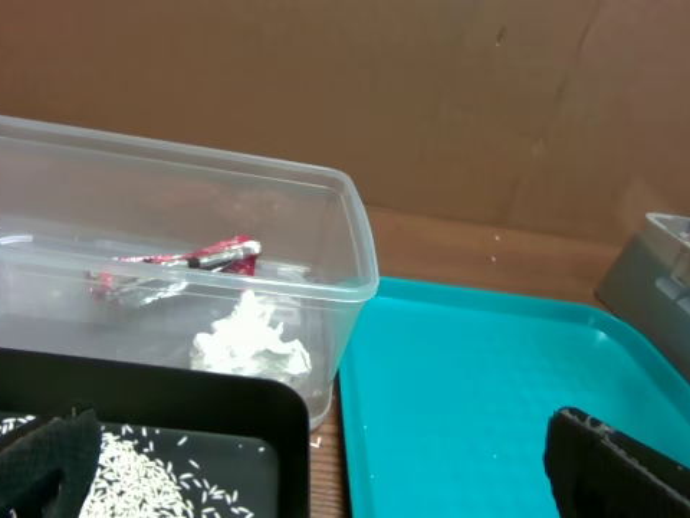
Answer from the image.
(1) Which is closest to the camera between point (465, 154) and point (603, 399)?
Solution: Point (603, 399) is nearer the lens.
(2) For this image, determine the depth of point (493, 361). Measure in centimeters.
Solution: That's 39.6 cm.
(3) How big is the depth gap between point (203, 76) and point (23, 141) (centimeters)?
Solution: Around 17.8 cm deeper.
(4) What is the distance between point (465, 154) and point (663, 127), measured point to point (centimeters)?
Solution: 25.5 cm or so.
